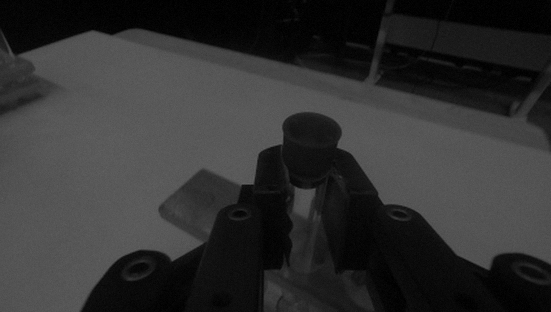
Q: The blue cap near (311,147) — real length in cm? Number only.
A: 2.0
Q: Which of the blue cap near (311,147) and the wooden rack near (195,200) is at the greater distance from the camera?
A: wooden rack
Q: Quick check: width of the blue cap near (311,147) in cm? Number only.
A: 1.3
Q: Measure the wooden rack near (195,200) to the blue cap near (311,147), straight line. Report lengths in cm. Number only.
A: 9.9
